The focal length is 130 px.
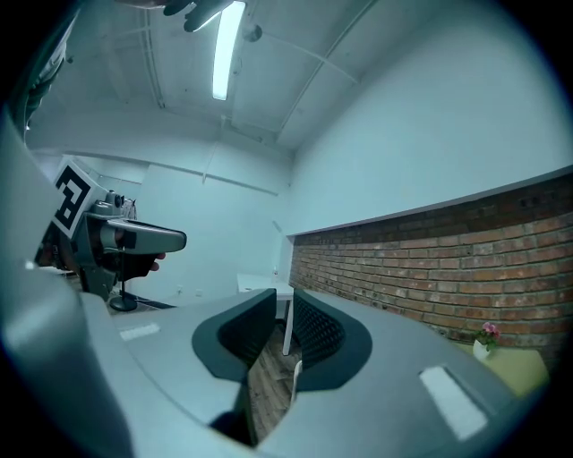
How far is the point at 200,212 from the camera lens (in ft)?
5.69

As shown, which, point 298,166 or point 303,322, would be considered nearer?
point 303,322

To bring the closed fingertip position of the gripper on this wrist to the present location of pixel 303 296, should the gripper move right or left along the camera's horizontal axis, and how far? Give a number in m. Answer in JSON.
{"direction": "right", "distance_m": 0.019}

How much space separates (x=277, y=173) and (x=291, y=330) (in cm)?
229.9

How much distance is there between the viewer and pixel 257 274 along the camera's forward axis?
190.3 centimetres

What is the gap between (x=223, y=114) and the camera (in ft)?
5.78

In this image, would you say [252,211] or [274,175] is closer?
[252,211]

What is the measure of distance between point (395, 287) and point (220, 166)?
8.216 feet

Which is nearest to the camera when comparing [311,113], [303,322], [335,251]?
[303,322]

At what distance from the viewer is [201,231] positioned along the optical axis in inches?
67.19

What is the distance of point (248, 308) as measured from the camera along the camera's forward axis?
0.07 metres

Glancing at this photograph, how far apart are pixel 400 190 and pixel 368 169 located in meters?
0.32

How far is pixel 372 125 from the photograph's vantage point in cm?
84.3

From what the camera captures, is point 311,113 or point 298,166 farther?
point 298,166

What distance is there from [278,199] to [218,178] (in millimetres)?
1018

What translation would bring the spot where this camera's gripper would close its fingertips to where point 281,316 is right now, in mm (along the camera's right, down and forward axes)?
(-93, 1375, 1737)

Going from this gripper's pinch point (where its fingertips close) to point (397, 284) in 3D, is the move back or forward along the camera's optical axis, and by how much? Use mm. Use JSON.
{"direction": "forward", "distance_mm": 539}

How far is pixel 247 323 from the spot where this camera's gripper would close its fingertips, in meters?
0.04

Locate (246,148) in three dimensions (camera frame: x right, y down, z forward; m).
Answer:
(-0.725, -1.314, 2.133)

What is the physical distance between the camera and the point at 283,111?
5.673 ft

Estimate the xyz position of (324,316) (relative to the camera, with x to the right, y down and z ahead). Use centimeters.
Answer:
(2.2, 5.6, 7.1)

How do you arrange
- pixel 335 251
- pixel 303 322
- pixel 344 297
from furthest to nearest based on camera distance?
pixel 335 251, pixel 344 297, pixel 303 322

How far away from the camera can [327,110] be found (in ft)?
5.04

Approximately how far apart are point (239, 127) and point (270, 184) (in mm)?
1265

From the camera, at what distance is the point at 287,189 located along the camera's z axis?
7.625 ft

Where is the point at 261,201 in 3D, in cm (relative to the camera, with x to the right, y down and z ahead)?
(-41.9, -35.5, 211.8)

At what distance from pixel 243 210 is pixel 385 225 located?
5.903 feet
